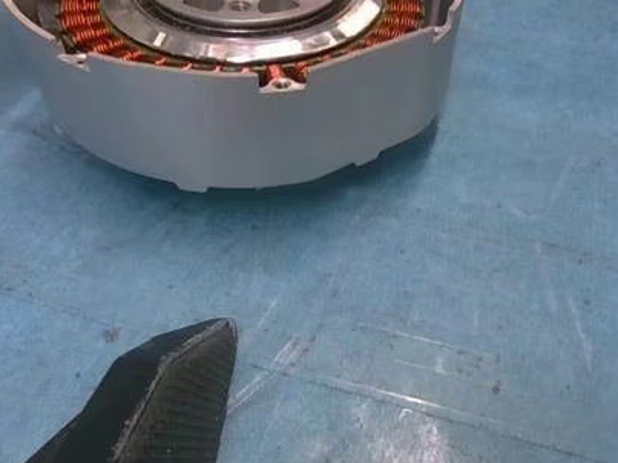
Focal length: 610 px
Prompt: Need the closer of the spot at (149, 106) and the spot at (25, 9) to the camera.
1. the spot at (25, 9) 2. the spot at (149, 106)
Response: 2

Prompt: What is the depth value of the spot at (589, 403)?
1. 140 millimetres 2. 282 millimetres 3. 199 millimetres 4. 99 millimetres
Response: 4

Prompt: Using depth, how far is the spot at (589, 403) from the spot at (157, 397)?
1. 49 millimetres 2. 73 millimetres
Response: 2

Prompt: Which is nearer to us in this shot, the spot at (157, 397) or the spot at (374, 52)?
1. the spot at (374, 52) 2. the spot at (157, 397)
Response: 2

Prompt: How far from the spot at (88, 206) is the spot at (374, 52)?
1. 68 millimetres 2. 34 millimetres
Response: 1

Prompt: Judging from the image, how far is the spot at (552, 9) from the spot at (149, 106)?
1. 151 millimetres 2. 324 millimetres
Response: 1

